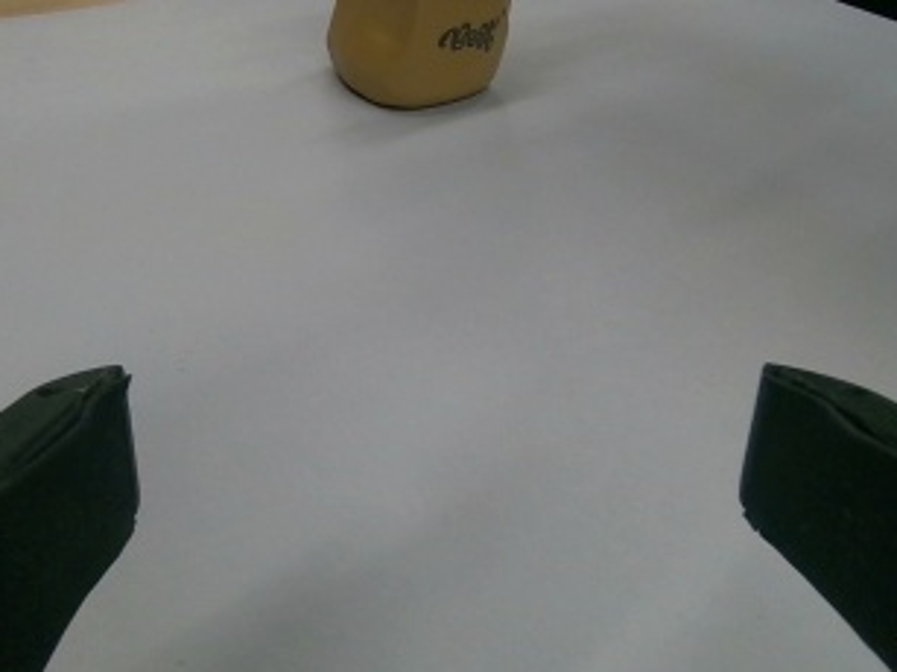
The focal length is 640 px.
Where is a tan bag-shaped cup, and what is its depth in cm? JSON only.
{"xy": [416, 51], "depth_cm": 27.2}
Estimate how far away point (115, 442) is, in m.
0.083
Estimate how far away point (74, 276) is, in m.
0.197
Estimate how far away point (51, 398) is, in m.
0.078
